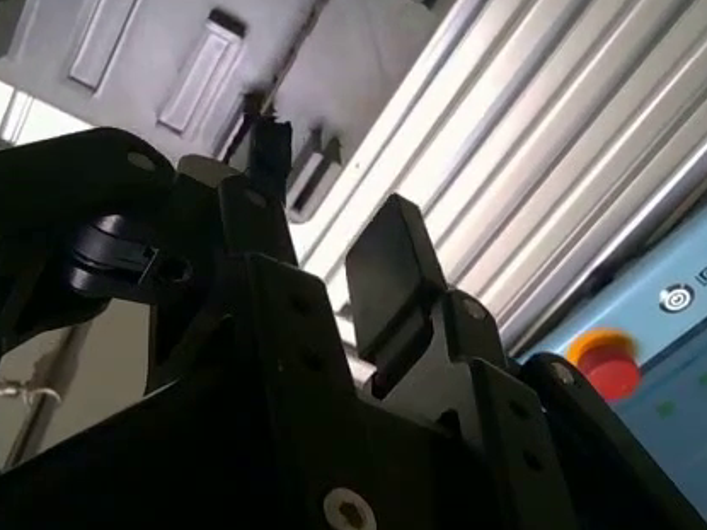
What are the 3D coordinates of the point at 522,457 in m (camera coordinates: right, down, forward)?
(0.021, 0.024, 0.086)

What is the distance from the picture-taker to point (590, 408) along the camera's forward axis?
0.366ft

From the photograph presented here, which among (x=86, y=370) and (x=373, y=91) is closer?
(x=373, y=91)

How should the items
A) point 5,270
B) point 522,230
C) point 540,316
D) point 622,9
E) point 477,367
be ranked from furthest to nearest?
point 540,316
point 522,230
point 622,9
point 477,367
point 5,270

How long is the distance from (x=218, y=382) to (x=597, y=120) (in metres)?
0.294

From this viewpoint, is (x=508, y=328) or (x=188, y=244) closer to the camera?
(x=188, y=244)

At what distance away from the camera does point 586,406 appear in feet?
0.366

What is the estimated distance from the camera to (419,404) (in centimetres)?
10.9

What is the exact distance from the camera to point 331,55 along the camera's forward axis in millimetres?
294

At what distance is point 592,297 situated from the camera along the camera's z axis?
368 mm

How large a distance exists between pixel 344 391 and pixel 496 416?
0.023 meters

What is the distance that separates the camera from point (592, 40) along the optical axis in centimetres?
30.9

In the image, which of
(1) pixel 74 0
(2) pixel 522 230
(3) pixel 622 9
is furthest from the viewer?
(2) pixel 522 230

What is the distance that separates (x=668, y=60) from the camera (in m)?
0.317

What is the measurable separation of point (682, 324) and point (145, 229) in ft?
1.083

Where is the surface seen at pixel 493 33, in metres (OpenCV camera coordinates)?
(0.063, -0.105, 0.303)

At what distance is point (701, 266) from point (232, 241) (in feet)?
1.006

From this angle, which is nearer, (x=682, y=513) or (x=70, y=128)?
(x=682, y=513)

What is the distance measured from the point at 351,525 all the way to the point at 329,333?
2.7cm

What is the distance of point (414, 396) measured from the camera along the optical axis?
112 mm

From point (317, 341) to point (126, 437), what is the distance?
25 millimetres

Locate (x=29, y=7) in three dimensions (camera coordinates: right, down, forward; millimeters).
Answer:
(-138, -109, 270)

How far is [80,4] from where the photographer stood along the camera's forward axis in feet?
0.889
